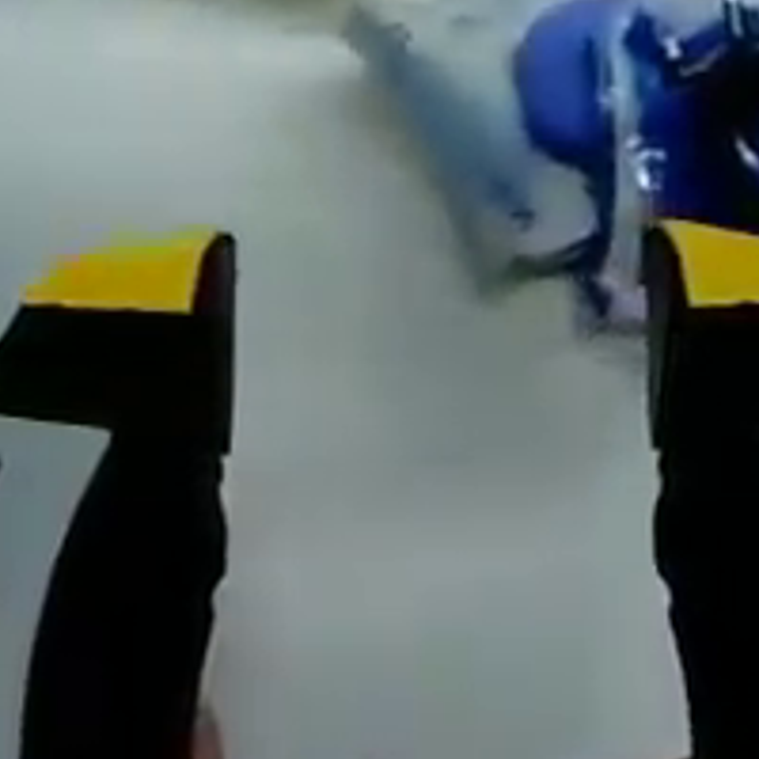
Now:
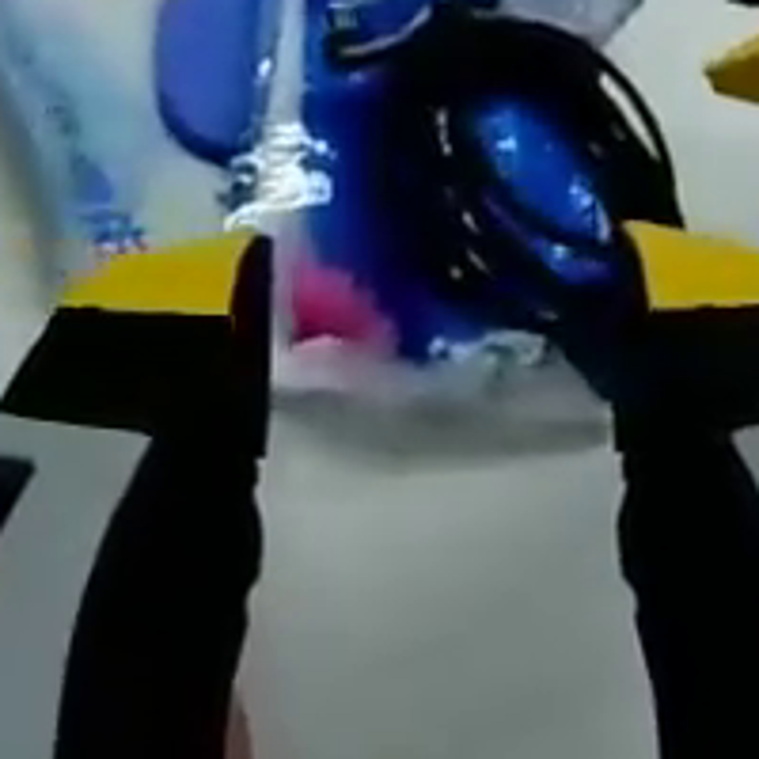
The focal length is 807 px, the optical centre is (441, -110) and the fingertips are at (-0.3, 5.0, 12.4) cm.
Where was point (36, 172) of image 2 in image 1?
[458, 186]
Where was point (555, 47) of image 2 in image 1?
out of view
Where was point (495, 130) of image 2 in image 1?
out of view
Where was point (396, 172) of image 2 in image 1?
[705, 169]
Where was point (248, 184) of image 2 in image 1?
[611, 182]
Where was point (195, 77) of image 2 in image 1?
[555, 104]
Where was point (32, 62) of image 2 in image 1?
[445, 100]
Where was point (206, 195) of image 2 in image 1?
[579, 192]
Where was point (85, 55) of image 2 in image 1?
[474, 91]
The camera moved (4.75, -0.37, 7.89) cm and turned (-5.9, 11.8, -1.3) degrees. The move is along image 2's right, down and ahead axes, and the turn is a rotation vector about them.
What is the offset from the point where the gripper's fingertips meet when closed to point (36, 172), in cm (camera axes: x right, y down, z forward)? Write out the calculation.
Match in image 1: (458, 186)
Lens distortion: too large to triangulate
Depth ≈ 15.4 cm
Right of the camera ≈ -8.9 cm
Down from the camera ≈ 6.2 cm
From the fingertips = (right, down, depth) - fingertips = (-8.9, 6.2, 15.4) - (-0.3, 5.0, 12.4) = (-8.6, 1.2, 3.0) cm
Would closing now pinch that exact spot? no
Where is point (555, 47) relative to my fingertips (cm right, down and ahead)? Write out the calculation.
Match in image 1: out of view, so can't triangulate
Depth ≈ 24.6 cm
Right of the camera ≈ 3.6 cm
Down from the camera ≈ 4.9 cm
From the fingertips = (right, down, depth) - fingertips = (3.6, 4.9, 24.6) - (-0.3, 5.0, 12.4) = (3.9, -0.1, 12.2) cm
Would closing now pinch that exact spot? no
